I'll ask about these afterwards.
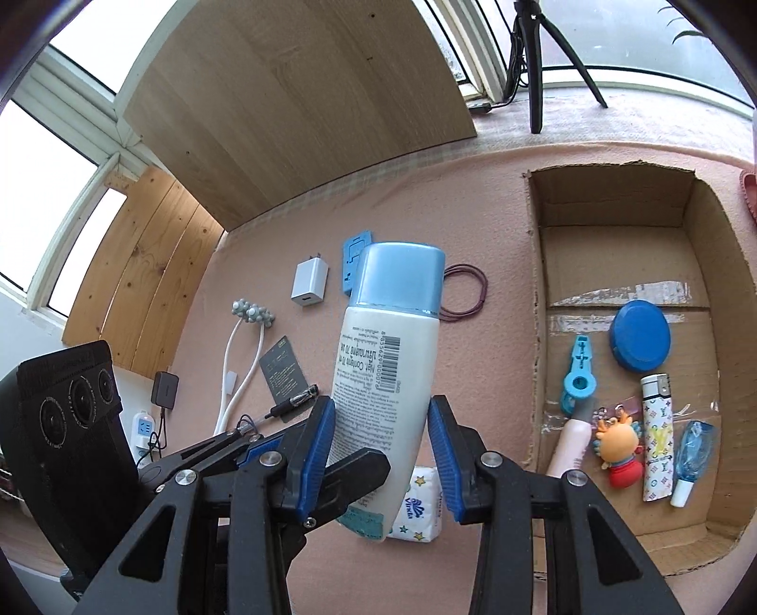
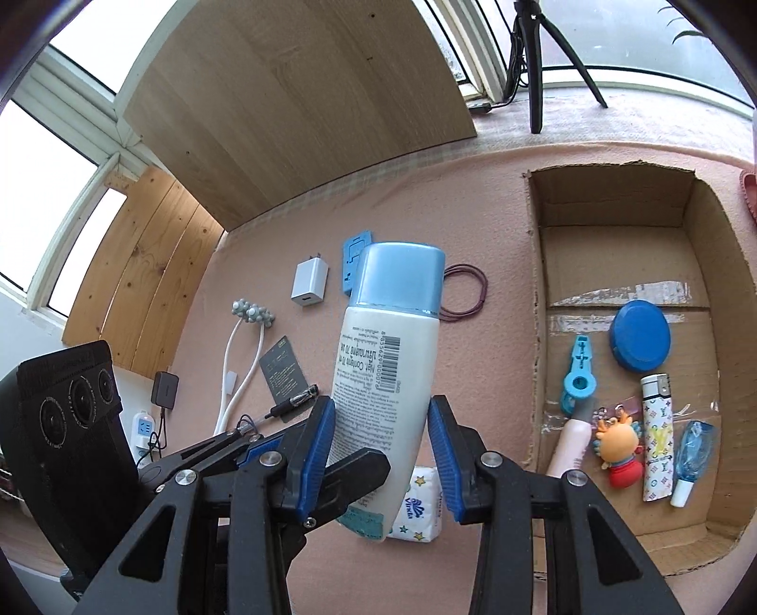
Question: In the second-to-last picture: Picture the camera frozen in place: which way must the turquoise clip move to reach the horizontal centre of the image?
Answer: left

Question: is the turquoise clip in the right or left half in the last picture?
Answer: right

